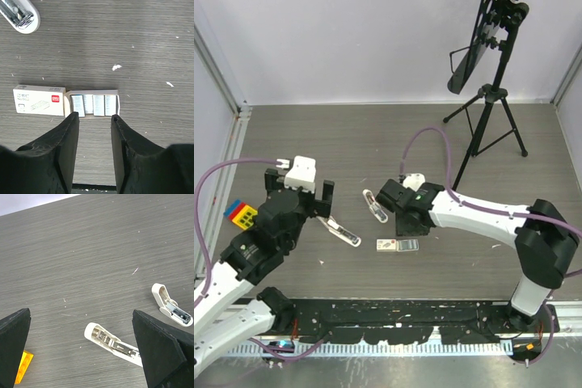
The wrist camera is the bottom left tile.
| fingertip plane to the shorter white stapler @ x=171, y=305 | 12.3 cm |
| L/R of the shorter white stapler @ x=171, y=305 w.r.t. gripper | right |
